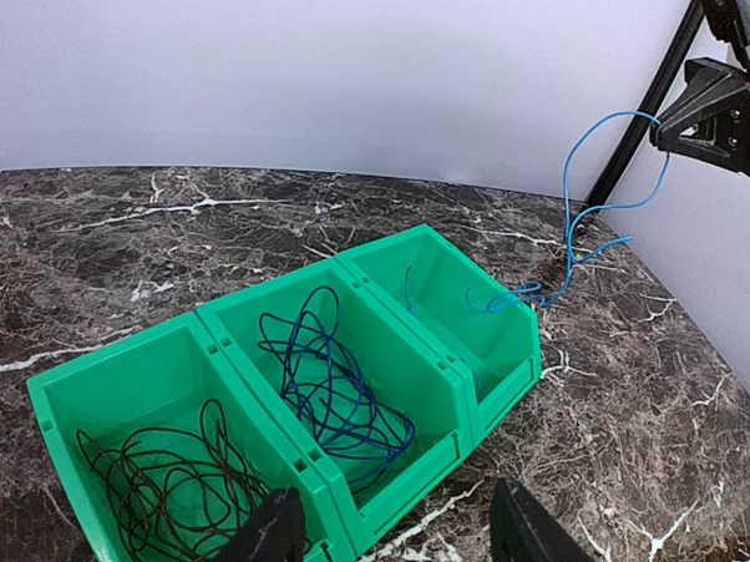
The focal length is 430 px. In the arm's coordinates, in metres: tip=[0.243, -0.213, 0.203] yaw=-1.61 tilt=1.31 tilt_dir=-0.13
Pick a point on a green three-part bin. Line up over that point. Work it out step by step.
Green three-part bin: at (450, 364)
Going straight down, the gripper lands: below the image
Gap right in the image ≈ 0.075 m
Gap up in the image ≈ 0.148 m
Image right, in the arm's axes = (cos(yaw), sin(yaw)) = (cos(-1.61), sin(-1.61)) = (-0.039, -0.999)
Image up, in the arm's axes = (-sin(yaw), cos(yaw)) = (0.999, -0.039)
Move = gap right · image right + gap up · image up = 0.075 · (-0.039, -0.999) + 0.148 · (0.999, -0.039) = (0.145, -0.081) m
New position = tip + move = (0.243, -0.213) + (0.145, -0.081) = (0.388, -0.294) m
Distance to move = √(0.145² + (-0.081)²) = 0.166 m
Lined up to begin with (within 0.02 m)? 0.166 ≥ 0.02, so no
